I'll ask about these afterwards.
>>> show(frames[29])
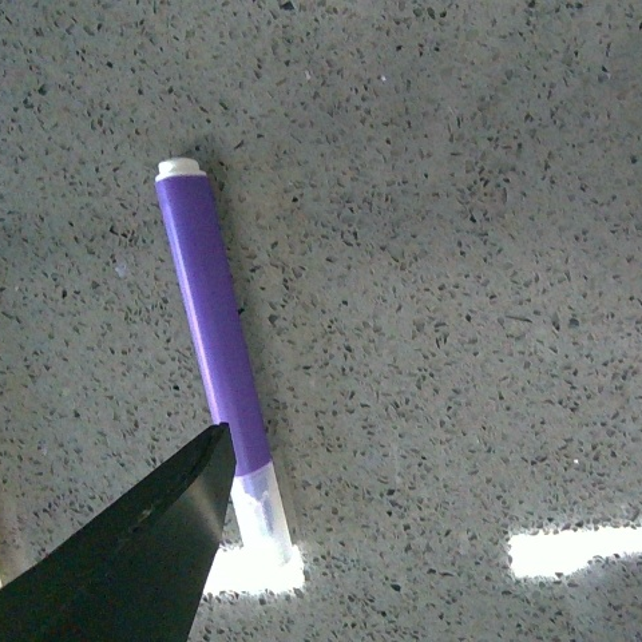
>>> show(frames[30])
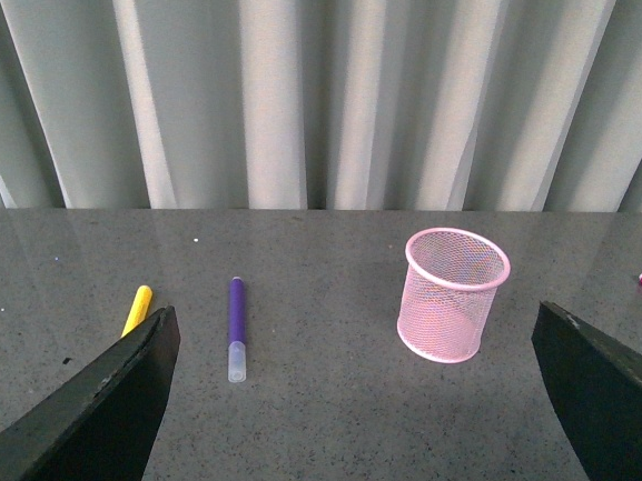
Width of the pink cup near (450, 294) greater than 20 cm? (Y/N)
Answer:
N
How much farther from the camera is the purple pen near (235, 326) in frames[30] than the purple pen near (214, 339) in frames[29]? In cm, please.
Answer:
27.3
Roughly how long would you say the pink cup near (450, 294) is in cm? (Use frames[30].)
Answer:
12.5
